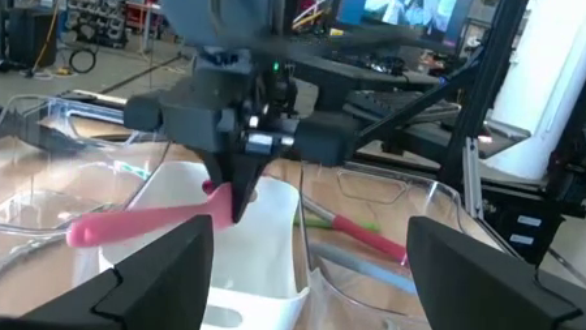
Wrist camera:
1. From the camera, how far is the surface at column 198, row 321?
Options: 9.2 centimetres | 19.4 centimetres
9.2 centimetres
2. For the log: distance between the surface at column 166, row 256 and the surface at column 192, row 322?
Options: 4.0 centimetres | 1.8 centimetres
1.8 centimetres
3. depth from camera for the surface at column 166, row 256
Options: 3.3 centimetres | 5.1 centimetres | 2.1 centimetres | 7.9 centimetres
7.9 centimetres
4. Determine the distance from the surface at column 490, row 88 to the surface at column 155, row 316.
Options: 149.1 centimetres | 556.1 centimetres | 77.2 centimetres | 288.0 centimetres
77.2 centimetres
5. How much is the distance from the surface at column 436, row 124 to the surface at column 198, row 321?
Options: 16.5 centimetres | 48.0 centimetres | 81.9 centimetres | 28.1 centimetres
81.9 centimetres
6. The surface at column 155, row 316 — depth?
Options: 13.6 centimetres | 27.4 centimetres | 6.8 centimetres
6.8 centimetres
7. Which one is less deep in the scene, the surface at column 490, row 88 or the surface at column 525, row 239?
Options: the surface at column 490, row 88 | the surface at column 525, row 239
the surface at column 490, row 88
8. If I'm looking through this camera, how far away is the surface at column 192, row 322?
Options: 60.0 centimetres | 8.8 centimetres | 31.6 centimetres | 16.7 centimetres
8.8 centimetres
